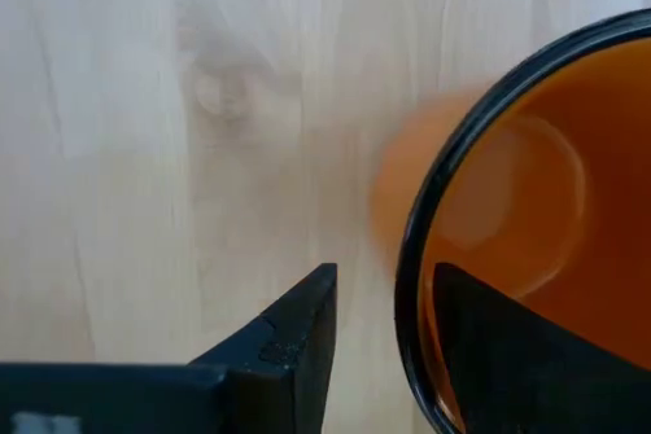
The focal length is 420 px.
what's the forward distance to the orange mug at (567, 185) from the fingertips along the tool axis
6.9 centimeters.
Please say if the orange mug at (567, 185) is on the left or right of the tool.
Right.
